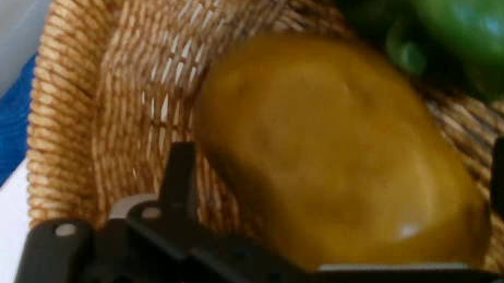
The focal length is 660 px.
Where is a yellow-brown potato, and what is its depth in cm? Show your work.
Location: (323, 141)
Endpoints: (264, 224), (426, 107)
Apparent size = √((426 − 264)² + (224 − 107)²) = 200 px
Real size ≈ 5.4 cm
Depth = focal length × real size / apparent size = 660 × 5.4 / 200 = 17.8 cm
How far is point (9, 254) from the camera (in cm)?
25.8
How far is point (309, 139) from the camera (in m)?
0.171
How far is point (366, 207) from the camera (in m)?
0.162
